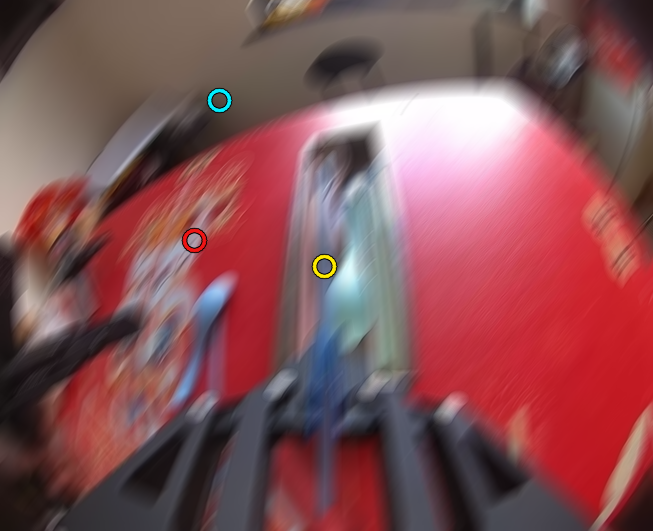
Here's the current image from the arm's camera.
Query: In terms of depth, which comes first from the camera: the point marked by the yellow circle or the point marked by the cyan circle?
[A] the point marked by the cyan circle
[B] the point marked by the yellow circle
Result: B
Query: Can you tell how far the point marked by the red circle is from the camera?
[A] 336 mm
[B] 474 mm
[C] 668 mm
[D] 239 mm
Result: A
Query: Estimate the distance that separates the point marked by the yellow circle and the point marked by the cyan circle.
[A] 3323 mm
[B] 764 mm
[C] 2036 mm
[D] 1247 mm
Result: D
